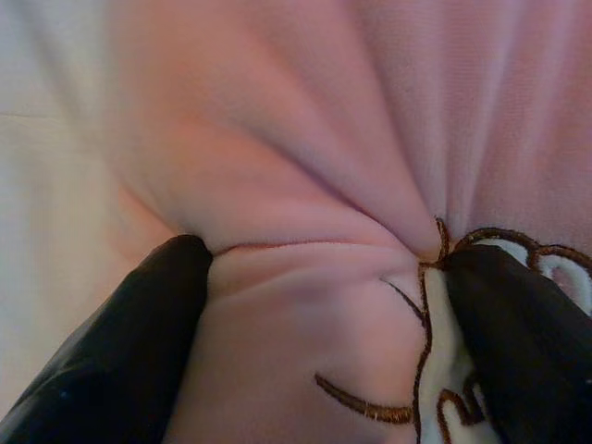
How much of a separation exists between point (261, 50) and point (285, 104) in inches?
0.46

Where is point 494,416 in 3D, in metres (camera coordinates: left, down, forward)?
(-0.038, 0.037, 0.074)

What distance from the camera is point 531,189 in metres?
0.09

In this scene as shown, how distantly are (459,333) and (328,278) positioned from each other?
3.3 centimetres

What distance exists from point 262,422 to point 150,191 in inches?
2.32

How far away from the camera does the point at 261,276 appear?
3.05 inches

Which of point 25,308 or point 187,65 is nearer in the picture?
point 187,65

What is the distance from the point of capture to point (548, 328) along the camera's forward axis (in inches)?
2.48

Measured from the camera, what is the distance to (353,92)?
0.08m

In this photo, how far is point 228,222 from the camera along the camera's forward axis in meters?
0.08

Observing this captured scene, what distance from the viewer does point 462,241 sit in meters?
0.09

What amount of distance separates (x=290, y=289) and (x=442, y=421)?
0.131ft

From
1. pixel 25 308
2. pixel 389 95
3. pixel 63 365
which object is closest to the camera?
pixel 63 365

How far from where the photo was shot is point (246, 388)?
6.9 centimetres

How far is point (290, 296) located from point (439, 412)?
38 mm

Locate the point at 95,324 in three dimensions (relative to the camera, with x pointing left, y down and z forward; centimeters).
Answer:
(3.4, 1.6, 6.3)

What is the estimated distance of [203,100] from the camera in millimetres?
79

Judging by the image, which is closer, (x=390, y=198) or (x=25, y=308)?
(x=390, y=198)

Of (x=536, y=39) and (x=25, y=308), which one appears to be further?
(x=25, y=308)

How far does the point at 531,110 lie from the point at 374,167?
0.118 feet

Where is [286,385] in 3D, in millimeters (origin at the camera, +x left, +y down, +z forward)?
(3, 29, 69)

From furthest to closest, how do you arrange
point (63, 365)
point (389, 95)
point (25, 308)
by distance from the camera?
point (25, 308) → point (389, 95) → point (63, 365)

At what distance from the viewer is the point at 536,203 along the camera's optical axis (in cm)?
8.6
